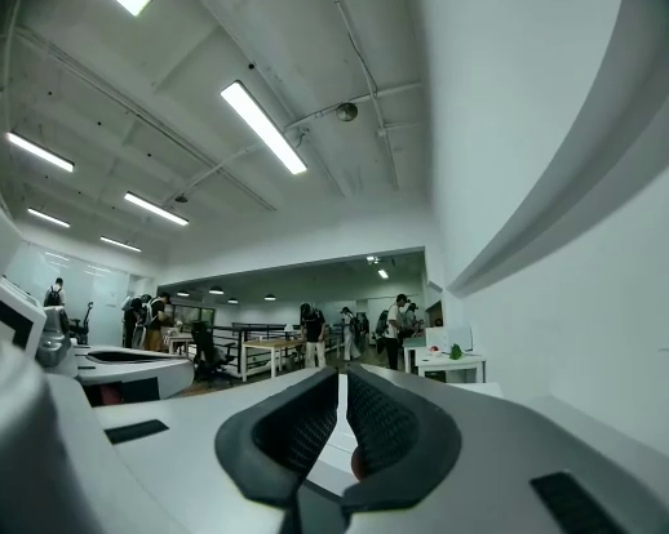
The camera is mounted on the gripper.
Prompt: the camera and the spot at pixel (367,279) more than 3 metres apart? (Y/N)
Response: Y

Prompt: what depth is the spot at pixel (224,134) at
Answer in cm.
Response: The depth is 211.4 centimetres.

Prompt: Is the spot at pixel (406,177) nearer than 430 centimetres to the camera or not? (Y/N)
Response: Y

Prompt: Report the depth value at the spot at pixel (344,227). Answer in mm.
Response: Roughly 3093 millimetres from the viewpoint.

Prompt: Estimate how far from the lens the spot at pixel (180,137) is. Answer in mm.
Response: The spot at pixel (180,137) sits about 1987 millimetres away.

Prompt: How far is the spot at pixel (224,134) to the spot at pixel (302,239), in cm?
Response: About 198.9 centimetres apart.

